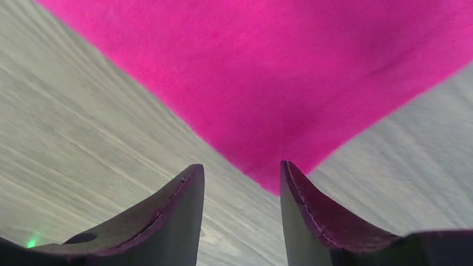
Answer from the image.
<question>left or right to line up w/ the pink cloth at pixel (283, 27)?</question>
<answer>Right.</answer>
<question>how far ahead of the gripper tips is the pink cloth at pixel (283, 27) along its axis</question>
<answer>30 millimetres.</answer>
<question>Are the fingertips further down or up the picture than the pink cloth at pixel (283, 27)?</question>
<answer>Down.</answer>
